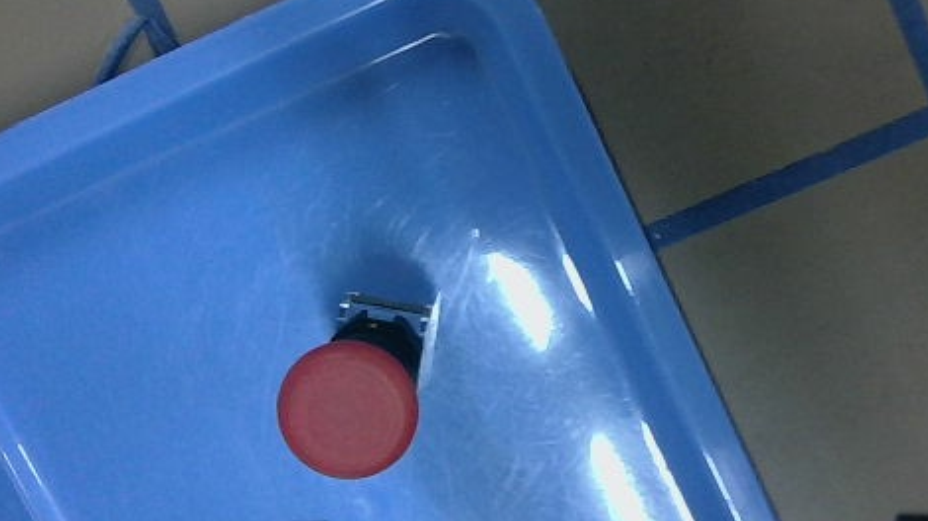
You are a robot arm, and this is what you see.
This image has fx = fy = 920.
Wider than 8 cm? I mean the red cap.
Nope
